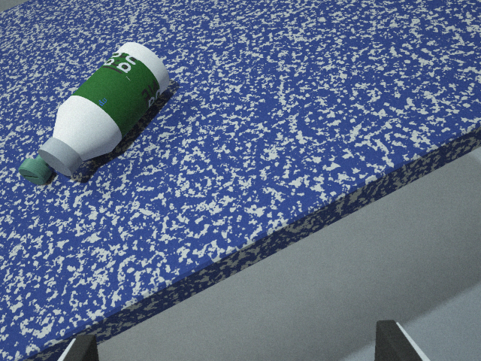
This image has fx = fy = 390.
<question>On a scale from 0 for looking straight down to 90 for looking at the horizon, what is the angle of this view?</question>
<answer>about 40 degrees</answer>
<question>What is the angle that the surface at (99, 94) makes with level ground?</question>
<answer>about 29 degrees</answer>
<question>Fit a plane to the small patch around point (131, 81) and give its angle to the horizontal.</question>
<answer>about 53 degrees</answer>
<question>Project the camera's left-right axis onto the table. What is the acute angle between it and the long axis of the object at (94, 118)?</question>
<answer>about 62 degrees</answer>
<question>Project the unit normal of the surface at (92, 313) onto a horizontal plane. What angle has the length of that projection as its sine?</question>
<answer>about 0 degrees</answer>
